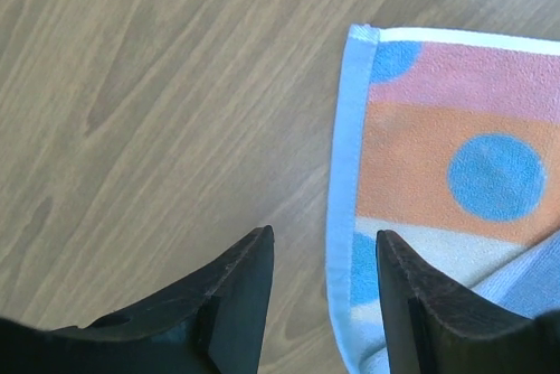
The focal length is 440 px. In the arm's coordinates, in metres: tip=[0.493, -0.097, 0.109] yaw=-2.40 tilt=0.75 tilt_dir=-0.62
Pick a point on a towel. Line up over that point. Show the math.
Towel: at (530, 162)
Where the gripper would land: (361, 193)
Error right in the image ~ 0.084 m
Error up in the image ~ 0.016 m
Image right, in the arm's axes = (cos(yaw), sin(yaw)) = (cos(-2.40), sin(-2.40)) = (-0.737, -0.675)
Image up, in the arm's axes = (-sin(yaw), cos(yaw)) = (0.675, -0.737)
Move = error right * image right + error up * image up = 0.084 * (-0.737, -0.675) + 0.016 * (0.675, -0.737) = (-0.051, -0.068) m
New position = tip + move = (0.493, -0.097) + (-0.051, -0.068) = (0.442, -0.165) m
Length of the move = sqrt((-0.051)**2 + (-0.068)**2) = 0.085 m
Already lined up (within 0.02 m)? 0.085 >= 0.02, so no
